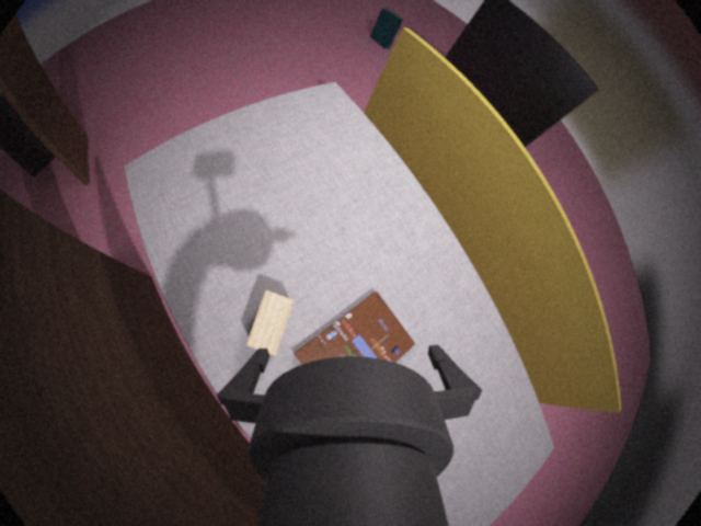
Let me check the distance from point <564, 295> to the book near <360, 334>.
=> 56.1 centimeters
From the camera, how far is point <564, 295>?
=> 52.4 centimeters
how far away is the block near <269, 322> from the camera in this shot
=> 35.3 centimeters
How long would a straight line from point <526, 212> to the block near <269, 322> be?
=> 61.8 centimeters
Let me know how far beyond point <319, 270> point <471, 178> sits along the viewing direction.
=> 17.2 centimeters
